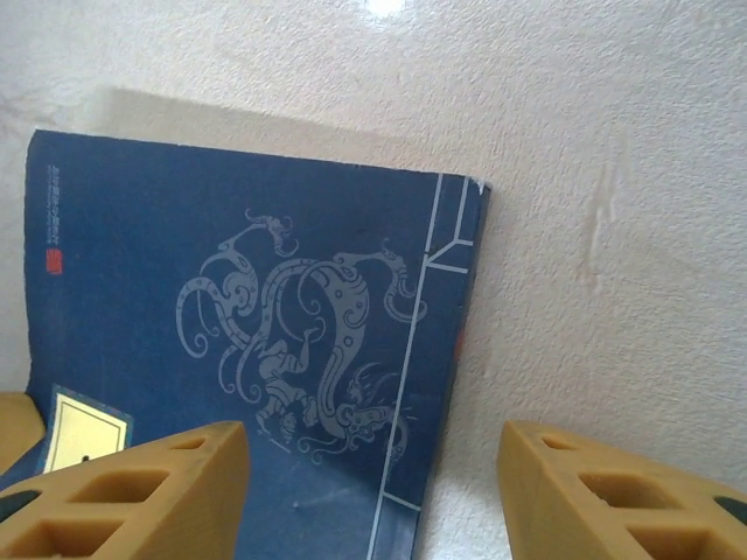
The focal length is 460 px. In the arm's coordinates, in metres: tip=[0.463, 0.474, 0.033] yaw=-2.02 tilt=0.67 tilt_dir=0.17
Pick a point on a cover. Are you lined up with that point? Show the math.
Cover: pixel (234, 327)
Going straight down, the gripper lands at: (382, 437)
Gap right in the picture ≈ -0.039 m
Gap up in the picture ≈ 0.023 m
Picture right, in the arm's axes = (cos(yaw), sin(yaw)) = (cos(-2.02), sin(-2.02)) = (-0.434, -0.901)
Picture up, in the arm's axes = (-sin(yaw), cos(yaw)) = (0.901, -0.434)
Move = gap right × picture right + gap up × picture up = -0.039 × (-0.434, -0.901) + 0.023 × (0.901, -0.434) = (0.038, 0.025) m
Target = tip + move = (0.463, 0.474) + (0.038, 0.025) = (0.501, 0.499) m
Distance to move = √(0.038² + 0.025²) = 0.045 m
Lined up (within 0.02 m)? 0.045 ≥ 0.02, so no
